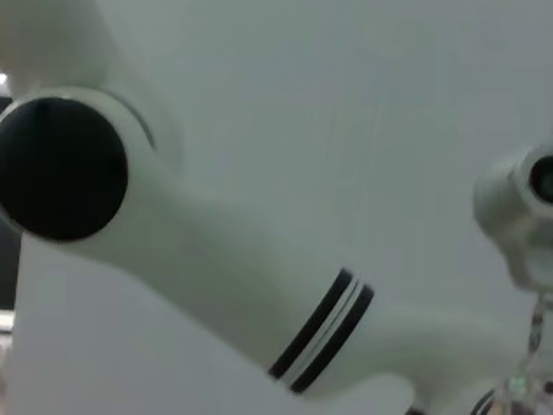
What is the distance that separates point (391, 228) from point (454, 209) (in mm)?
46

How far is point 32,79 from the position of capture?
0.442 m

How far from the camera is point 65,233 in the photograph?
0.420 metres

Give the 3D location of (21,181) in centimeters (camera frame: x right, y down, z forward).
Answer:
(-9.9, -1.0, 41.7)

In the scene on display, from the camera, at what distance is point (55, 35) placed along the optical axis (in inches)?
17.14

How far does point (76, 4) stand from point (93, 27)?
0.012 m

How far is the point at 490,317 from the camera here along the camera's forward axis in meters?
0.728

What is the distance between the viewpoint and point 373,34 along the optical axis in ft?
2.440

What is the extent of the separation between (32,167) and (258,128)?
0.345m

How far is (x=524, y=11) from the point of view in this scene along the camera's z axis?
0.734 meters

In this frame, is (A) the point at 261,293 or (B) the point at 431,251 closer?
(A) the point at 261,293

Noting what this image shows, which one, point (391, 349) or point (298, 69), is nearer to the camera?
point (391, 349)

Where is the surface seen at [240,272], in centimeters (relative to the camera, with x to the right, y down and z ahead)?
(-1.5, 2.7, 43.6)

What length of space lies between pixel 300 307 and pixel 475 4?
1.220ft

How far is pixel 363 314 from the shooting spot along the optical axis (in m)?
0.450

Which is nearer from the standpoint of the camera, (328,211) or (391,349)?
(391,349)

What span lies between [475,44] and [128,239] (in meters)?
0.390

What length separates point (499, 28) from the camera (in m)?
0.735

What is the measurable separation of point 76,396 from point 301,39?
29.9 cm

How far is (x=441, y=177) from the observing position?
73.6 cm

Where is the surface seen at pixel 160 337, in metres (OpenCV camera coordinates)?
(-0.082, 0.091, 0.750)
